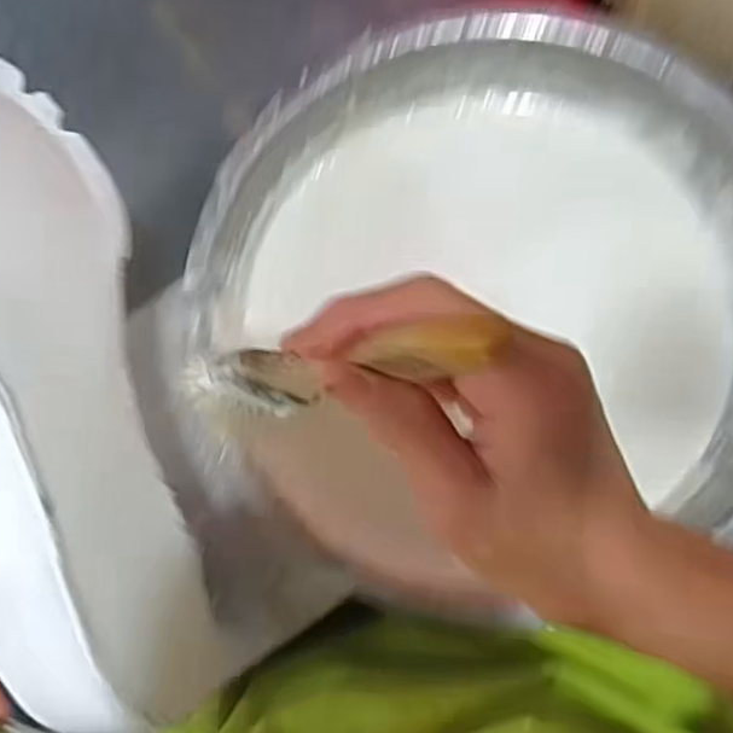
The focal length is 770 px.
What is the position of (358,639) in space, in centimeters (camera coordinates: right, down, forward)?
(-0.6, 17.2, 47.9)

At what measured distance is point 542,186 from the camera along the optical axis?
1.675 feet

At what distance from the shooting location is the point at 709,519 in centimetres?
42.2

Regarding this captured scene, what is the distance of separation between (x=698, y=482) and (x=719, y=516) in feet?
0.109

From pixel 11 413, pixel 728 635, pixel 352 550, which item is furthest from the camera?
pixel 352 550

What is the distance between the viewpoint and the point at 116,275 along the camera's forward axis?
352mm

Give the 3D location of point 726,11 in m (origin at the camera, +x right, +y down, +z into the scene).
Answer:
(0.187, -0.186, 0.445)

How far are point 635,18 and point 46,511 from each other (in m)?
0.444

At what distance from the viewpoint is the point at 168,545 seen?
0.321 meters

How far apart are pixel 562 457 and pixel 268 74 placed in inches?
17.68

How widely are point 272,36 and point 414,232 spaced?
0.647 feet

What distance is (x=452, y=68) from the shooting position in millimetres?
481

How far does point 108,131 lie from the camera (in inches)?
22.01

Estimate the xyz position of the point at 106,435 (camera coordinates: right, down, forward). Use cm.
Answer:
(-11.0, 2.9, 31.6)

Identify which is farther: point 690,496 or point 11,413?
point 690,496

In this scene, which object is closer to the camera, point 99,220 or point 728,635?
point 728,635

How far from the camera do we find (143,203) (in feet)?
1.798

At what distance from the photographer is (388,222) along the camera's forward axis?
51.8 cm

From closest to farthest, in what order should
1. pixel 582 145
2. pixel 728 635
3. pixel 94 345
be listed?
pixel 728 635
pixel 94 345
pixel 582 145

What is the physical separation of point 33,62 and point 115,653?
48.0 centimetres

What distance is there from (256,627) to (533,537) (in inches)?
12.40

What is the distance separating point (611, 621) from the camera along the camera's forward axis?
233mm

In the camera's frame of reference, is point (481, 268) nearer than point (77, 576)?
No
